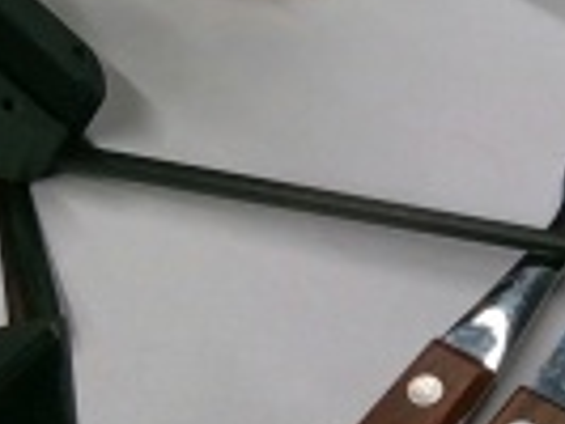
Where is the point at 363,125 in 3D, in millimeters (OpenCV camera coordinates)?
(19, -19, 208)

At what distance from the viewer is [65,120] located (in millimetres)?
220

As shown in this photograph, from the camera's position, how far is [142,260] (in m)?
0.194

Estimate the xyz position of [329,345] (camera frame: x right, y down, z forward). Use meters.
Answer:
(0.009, 0.024, 0.167)

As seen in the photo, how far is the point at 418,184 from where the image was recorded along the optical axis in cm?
19.1

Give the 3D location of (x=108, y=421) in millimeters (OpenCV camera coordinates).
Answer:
(-30, 37, 167)

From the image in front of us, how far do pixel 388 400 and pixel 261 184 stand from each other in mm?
66

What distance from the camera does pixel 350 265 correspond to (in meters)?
0.180

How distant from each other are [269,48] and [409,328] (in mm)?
99

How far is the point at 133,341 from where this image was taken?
0.179m

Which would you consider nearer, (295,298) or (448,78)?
(295,298)

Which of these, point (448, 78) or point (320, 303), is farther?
point (448, 78)

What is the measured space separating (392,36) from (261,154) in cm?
4.9

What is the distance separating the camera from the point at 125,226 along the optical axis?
0.203 m

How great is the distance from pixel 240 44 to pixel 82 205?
6.1 centimetres

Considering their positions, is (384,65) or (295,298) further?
(384,65)

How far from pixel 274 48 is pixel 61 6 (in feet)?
0.236

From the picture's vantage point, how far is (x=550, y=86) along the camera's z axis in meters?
0.203

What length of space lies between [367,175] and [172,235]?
4.2cm

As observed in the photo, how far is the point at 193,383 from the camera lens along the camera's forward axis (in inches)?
6.62

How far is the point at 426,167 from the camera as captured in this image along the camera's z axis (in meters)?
0.194
